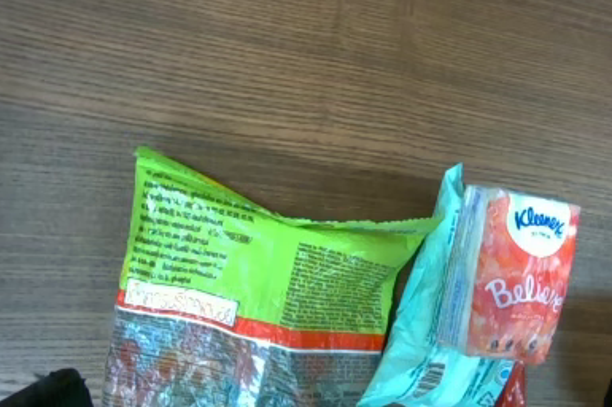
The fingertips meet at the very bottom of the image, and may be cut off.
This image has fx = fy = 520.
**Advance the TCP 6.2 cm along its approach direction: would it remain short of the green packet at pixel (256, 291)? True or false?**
true

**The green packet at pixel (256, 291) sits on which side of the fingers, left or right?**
left

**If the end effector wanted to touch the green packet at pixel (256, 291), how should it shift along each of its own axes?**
4.2 cm to the left / 6.0 cm down / 12.1 cm forward

